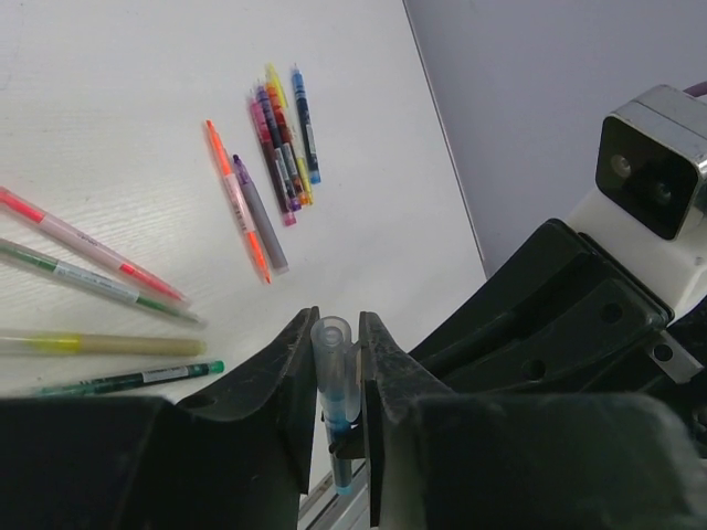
Prompt: What margin of depth does pixel x=382, y=43 have over pixel x=70, y=314 in millimetres? A rough figure will do. Just the number.
Response: 329

Prompt: camera to pixel x=293, y=423 distance pls
Give it in millimetres. A rough figure will do. Just the number.
Response: 81

Prompt: Is pixel x=428, y=236 nearer than 300 mm to the camera or not?
Response: No

Prompt: Which lies at a shorter distance from the camera: pixel x=593, y=352 or pixel x=550, y=417?
Response: pixel x=550, y=417

